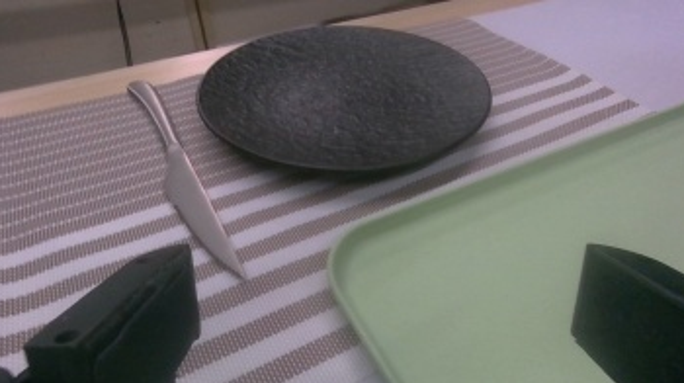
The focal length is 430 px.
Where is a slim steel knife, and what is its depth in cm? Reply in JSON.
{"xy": [186, 192], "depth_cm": 25.4}
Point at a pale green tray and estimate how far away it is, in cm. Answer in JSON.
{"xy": [555, 243], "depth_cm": 22.8}
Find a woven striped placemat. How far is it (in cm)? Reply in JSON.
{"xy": [55, 176], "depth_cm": 26.6}
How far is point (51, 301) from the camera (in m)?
0.20
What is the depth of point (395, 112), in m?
0.30
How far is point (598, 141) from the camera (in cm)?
28.2
